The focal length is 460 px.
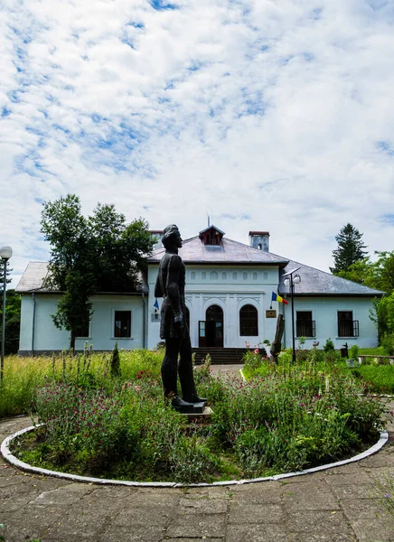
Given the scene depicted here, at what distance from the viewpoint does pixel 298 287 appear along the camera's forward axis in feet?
97.2

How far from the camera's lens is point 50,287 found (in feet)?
94.3

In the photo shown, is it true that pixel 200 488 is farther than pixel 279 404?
No

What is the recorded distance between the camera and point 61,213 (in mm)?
27594

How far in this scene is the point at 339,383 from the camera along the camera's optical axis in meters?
6.97

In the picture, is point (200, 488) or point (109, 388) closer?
point (200, 488)

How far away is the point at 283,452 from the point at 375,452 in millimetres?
1333

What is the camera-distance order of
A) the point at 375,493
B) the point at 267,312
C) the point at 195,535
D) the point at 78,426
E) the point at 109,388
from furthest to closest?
the point at 267,312 → the point at 109,388 → the point at 78,426 → the point at 375,493 → the point at 195,535

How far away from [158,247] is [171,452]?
29457 millimetres

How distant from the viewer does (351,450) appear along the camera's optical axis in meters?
5.91

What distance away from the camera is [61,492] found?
4.63 meters

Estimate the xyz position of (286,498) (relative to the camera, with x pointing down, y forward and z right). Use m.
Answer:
(2.11, 4.30, 0.83)

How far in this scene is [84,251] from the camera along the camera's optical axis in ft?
90.1

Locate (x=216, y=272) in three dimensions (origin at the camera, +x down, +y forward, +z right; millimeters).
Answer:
(85, 29234, 1224)

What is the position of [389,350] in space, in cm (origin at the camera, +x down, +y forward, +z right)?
(359, 2081, 866)

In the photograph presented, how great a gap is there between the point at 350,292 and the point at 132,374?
20.6 metres

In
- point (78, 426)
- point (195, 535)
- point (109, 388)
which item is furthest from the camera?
point (109, 388)

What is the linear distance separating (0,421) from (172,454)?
16.6 ft

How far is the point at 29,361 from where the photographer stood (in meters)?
12.1

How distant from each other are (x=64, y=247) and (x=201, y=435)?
22813mm

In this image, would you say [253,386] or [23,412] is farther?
[23,412]

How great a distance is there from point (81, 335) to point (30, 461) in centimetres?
2340

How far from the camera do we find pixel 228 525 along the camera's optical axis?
374 cm
